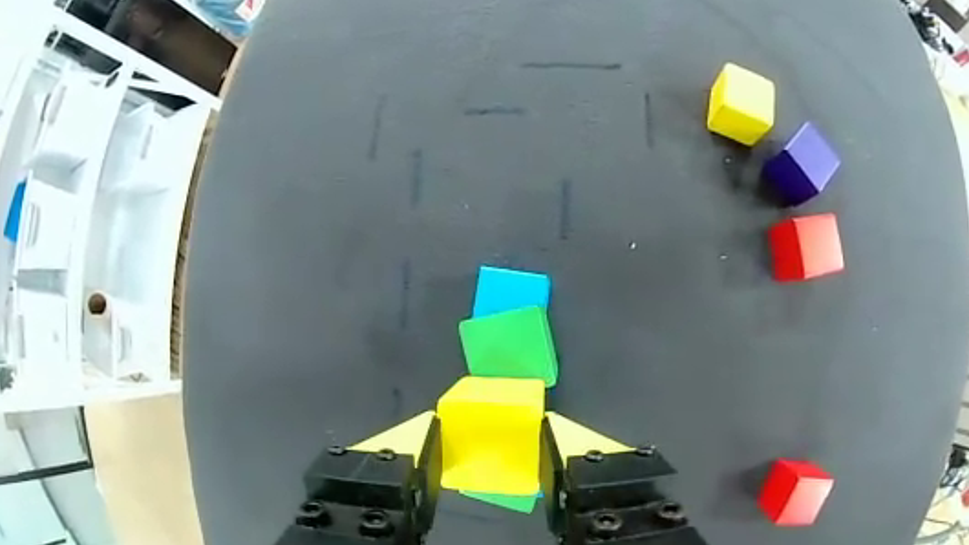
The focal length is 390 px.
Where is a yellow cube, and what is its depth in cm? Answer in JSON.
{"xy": [741, 106], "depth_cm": 14.9}
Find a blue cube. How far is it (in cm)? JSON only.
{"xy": [501, 289], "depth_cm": 16.9}
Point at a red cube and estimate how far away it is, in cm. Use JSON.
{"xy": [807, 244], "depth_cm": 13.8}
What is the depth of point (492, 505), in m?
0.187
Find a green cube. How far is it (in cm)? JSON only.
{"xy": [505, 344], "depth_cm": 13.6}
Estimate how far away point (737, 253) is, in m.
0.173
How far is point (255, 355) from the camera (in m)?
0.227
